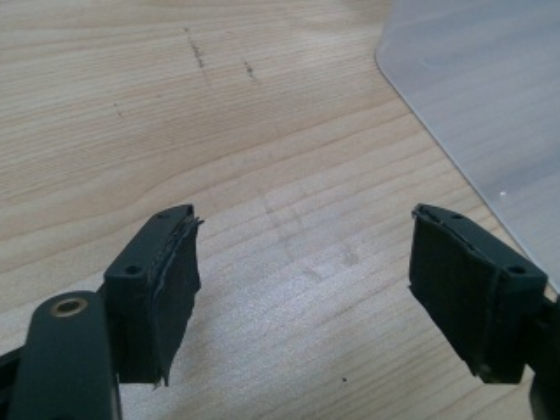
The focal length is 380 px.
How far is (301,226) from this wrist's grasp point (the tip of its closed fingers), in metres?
0.034

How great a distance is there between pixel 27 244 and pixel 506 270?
14.5 centimetres

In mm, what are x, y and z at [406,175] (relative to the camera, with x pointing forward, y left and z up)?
(164, -54, 14)

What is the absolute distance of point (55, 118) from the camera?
158mm

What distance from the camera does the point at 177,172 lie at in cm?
15.2

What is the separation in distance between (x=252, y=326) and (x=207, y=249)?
32mm

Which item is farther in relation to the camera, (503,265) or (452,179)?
(452,179)

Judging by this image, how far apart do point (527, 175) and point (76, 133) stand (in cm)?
19.6

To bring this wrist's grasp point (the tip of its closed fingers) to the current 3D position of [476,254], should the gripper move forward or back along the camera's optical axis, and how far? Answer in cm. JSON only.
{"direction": "back", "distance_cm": 3.8}

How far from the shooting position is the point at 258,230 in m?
0.144

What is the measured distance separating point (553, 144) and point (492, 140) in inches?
1.18

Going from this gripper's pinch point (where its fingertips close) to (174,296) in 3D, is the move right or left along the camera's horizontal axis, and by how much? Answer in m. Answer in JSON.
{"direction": "left", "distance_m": 0.027}

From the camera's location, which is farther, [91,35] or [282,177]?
[91,35]

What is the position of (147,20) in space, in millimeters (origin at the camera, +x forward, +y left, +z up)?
(191, 68, 97)

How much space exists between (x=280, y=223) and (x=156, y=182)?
0.052 m

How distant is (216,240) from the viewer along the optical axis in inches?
5.53

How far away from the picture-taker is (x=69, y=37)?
18.0 cm

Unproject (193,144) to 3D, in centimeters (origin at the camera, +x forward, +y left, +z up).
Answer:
(15.9, 3.7, 2.8)

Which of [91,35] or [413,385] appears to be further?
[91,35]

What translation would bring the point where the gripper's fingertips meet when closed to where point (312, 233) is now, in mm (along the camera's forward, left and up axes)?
(32, -7, -2)

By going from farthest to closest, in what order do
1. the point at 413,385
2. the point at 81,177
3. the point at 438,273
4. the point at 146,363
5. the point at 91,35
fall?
the point at 91,35 > the point at 81,177 > the point at 413,385 > the point at 438,273 > the point at 146,363

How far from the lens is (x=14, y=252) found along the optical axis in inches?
5.11

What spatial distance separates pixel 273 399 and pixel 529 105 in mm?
182

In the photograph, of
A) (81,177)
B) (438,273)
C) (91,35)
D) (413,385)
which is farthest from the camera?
(91,35)

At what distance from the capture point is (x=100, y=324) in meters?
0.059

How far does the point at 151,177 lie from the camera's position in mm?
150

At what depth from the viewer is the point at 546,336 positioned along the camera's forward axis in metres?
0.066
